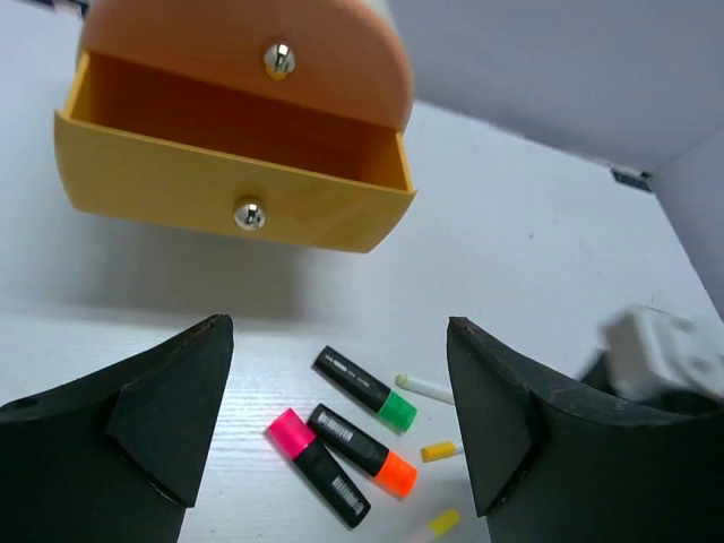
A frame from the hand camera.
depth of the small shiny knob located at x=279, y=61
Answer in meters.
0.265 meters
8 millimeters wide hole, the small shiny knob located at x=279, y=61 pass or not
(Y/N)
N
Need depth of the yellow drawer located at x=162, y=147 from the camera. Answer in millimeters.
249 millimeters
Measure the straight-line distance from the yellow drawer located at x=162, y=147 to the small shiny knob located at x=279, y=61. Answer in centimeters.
8.6 centimeters
